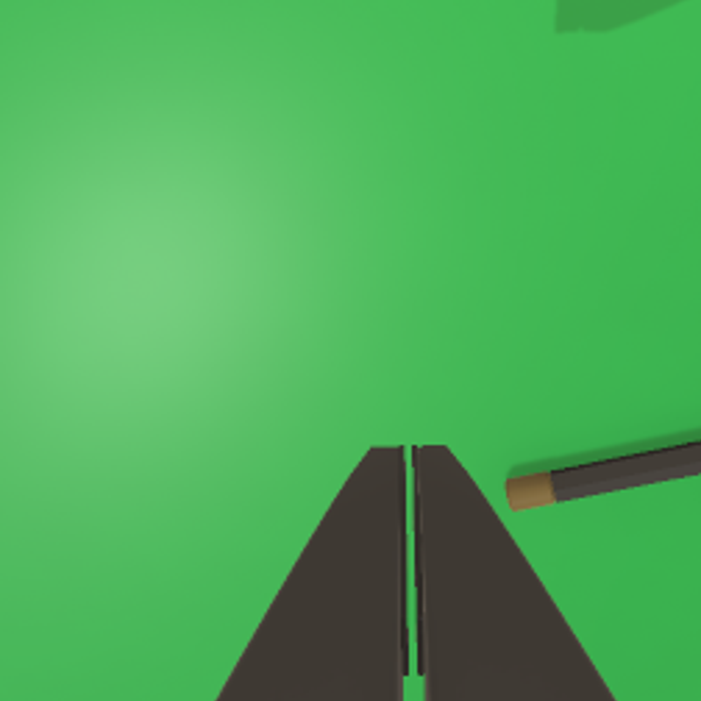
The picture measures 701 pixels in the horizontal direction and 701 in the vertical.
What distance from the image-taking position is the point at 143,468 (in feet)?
0.832

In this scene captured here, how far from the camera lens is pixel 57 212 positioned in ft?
0.674

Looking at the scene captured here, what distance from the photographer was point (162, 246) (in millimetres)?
209

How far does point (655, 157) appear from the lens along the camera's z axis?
18.7 cm

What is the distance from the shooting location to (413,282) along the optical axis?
21.1 cm

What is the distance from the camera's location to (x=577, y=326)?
0.217 m

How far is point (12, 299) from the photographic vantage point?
0.221 metres

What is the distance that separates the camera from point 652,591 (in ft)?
0.899
